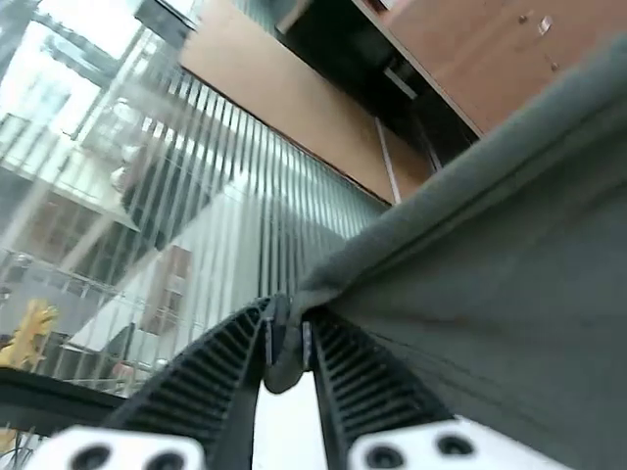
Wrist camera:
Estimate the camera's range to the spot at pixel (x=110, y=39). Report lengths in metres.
1.250
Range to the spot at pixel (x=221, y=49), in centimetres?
152.1
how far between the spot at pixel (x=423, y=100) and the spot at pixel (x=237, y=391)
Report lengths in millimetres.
2443
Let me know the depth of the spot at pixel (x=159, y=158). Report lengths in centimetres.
112.8
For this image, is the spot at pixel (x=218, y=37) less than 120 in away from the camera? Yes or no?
yes
